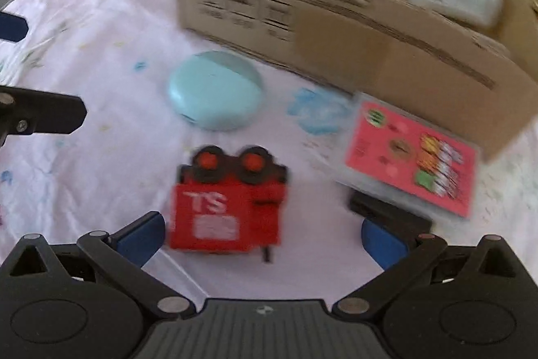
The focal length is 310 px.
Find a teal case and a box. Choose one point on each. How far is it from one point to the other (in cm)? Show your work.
Teal case: pixel (215, 96), depth ≈ 16.5 cm
Box: pixel (357, 29), depth ≈ 14.6 cm
Gap in the image plane ≈ 8.2 cm
Depth gap = 16.5 − 14.6 = 1.9 cm
Distance = √(gap in the image plane² + depth gap²) = √(8.2² + 1.9²) = 8.4 cm
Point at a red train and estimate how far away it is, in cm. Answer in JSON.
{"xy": [230, 205], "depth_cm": 12.7}
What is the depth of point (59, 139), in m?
0.17
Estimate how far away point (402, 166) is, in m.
0.15
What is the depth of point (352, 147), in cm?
15.1
